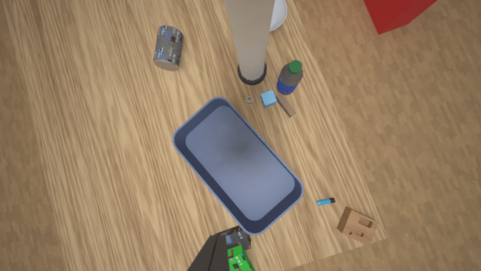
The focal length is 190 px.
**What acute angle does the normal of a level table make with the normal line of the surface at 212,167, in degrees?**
Approx. 0°.

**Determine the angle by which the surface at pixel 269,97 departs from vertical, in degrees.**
Approx. 90°.

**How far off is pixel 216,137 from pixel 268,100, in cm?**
Approx. 19.2 cm.

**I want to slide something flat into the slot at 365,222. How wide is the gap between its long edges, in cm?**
Approx. 1.8 cm.

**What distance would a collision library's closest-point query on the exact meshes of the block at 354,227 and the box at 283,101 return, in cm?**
Approx. 29.9 cm.

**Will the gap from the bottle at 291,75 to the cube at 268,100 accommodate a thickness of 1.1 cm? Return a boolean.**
True

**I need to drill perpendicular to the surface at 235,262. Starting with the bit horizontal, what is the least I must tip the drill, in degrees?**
Approx. 62°.

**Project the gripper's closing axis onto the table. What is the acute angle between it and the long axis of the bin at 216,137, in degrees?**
Approx. 48°.

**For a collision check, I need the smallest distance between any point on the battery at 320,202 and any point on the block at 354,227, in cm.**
Approx. 3.5 cm.

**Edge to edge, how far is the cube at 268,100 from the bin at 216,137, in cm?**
Approx. 7.1 cm.

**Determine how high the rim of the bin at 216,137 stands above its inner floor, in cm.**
Approx. 8.3 cm.

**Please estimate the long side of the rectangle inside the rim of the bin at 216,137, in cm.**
Approx. 33.4 cm.

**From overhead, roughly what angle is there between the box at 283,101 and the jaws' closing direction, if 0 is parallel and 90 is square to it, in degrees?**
Approx. 55°.

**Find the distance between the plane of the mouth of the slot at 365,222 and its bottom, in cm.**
Approx. 1.3 cm.

